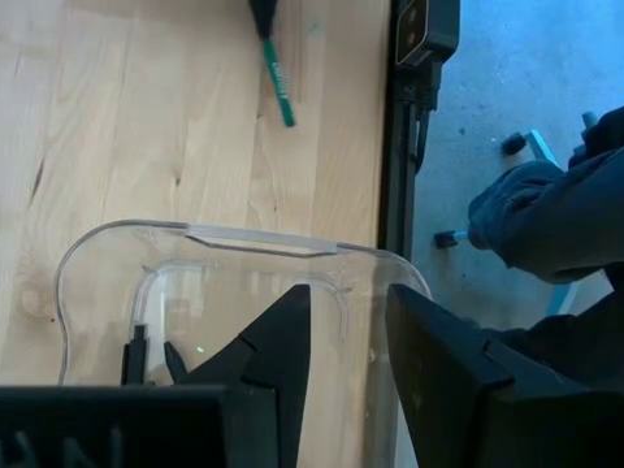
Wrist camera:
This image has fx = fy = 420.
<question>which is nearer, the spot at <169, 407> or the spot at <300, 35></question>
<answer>the spot at <169, 407></answer>
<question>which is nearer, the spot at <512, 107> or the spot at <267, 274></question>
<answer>the spot at <267, 274></answer>
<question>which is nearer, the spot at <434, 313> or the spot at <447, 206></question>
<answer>the spot at <434, 313></answer>
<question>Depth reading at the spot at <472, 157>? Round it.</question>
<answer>around 124cm</answer>
